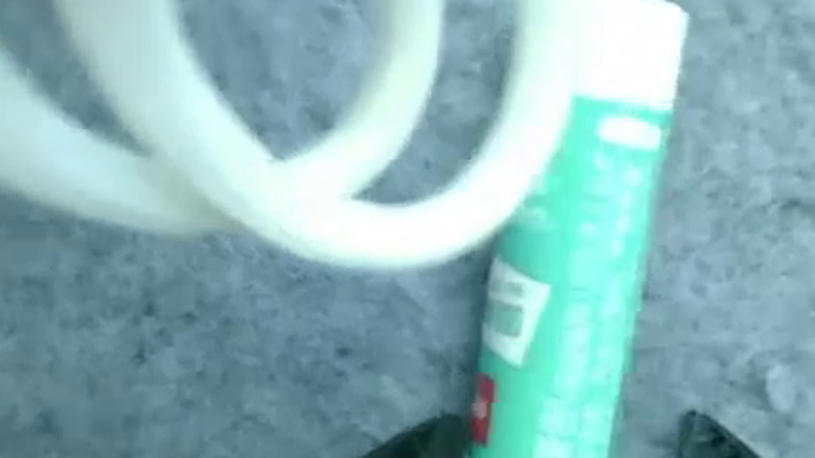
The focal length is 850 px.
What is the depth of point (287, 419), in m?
0.127
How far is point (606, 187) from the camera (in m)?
0.107
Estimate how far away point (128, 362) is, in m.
0.128
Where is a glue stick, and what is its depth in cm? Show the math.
Pixel: (567, 339)
Opposite edges: (485, 304), (633, 328)
Span in the image = √((633 - 485)² + (328 - 304)²) = 150 px
Real span ≈ 2.0 cm
Distance = focal length · real span / span in the image = 850 · 2.0 / 150 = 11.3 cm
